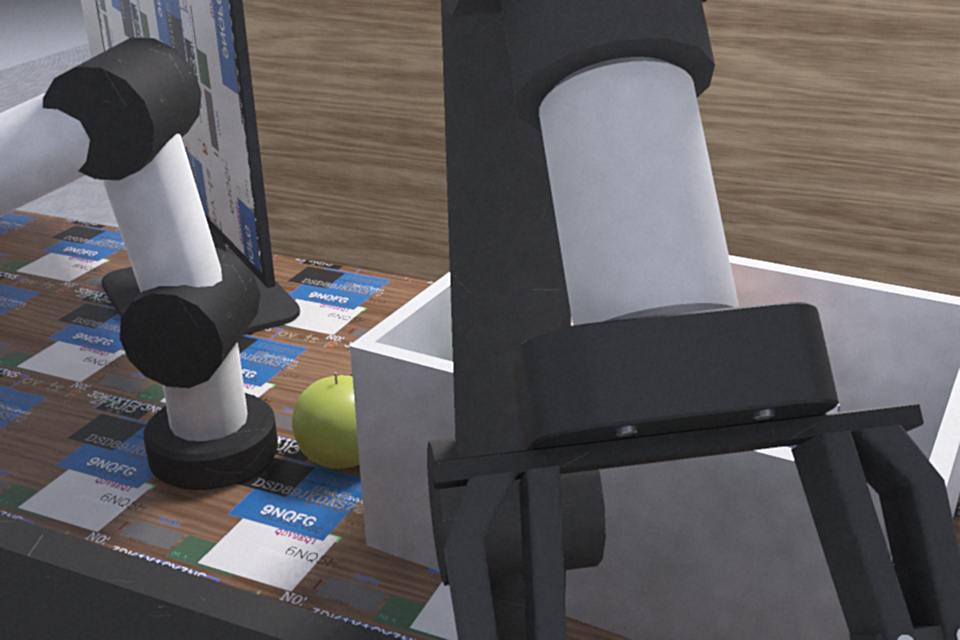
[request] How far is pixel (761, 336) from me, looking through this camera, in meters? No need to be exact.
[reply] 0.26 m
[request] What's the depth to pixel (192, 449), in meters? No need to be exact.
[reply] 0.88 m
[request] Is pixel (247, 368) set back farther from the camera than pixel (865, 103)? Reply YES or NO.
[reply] NO
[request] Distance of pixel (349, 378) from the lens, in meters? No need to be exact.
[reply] 0.90 m
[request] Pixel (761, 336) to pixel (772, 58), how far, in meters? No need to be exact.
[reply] 1.12 m
